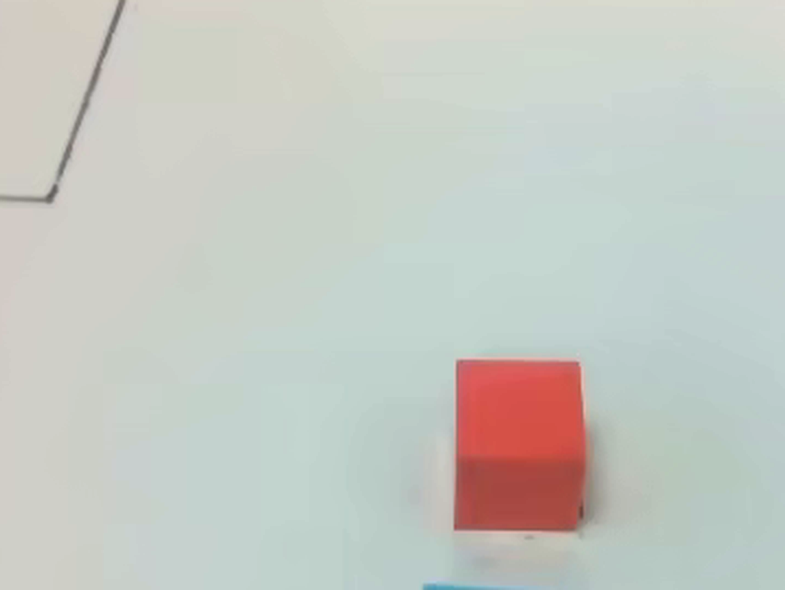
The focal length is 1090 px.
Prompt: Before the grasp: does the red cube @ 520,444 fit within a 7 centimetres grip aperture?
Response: yes

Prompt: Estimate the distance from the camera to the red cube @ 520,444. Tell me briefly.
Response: Around 35.8 centimetres.

